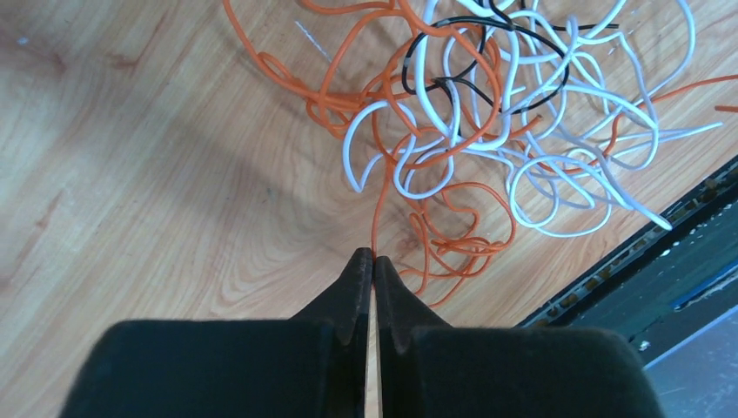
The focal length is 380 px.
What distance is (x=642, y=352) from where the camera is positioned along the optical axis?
0.300 metres

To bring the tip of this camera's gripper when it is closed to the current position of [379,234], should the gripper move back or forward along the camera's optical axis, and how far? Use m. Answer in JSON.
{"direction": "forward", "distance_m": 0.039}

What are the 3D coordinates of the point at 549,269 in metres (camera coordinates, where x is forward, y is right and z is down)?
(0.232, 0.108, 0.035)

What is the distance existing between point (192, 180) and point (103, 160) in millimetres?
32

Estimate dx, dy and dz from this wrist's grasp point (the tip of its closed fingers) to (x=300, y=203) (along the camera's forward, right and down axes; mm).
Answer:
(19, -33, -23)

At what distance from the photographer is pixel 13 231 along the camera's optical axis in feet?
0.482

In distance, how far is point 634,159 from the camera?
0.199 meters

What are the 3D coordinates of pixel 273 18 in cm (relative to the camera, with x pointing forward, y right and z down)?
(12.8, -3.5, -6.7)

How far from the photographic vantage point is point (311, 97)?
135mm

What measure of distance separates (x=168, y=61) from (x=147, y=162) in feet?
0.132

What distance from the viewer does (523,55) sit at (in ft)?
0.501

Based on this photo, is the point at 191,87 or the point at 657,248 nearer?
the point at 191,87

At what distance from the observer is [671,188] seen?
0.710 ft

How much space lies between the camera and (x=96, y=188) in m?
0.145

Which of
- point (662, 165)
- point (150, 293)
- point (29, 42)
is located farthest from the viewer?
point (662, 165)

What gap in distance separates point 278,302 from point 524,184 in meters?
0.141

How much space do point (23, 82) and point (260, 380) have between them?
150 mm

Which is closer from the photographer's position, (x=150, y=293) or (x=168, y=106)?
(x=168, y=106)

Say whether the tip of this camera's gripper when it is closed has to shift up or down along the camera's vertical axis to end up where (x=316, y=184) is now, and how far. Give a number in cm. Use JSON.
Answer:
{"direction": "up", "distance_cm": 3.1}

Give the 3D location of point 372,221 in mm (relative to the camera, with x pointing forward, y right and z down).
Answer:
(183, -1, 4)

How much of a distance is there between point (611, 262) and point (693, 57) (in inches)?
5.10

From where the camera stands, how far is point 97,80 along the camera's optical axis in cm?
12.6

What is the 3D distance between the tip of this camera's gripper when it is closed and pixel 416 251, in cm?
5.5

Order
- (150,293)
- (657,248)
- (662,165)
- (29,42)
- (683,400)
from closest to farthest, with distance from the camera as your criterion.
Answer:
(29,42)
(150,293)
(662,165)
(657,248)
(683,400)

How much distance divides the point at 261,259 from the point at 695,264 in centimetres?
29.3

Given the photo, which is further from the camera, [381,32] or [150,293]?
[150,293]

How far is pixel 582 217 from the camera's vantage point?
21.3 centimetres
